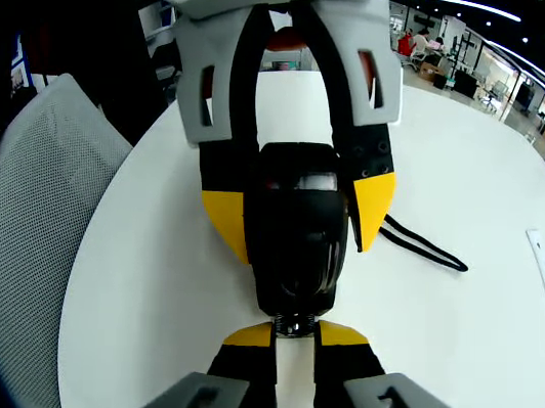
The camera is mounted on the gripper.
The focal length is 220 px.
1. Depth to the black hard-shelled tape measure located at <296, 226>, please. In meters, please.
0.089
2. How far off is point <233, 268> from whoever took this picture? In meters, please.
0.152
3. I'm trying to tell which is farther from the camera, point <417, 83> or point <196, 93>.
point <417, 83>
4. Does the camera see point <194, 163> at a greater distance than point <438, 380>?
Yes
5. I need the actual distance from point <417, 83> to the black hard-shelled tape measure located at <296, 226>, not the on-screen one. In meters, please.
4.115
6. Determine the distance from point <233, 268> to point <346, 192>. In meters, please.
0.097
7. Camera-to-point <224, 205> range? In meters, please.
0.102
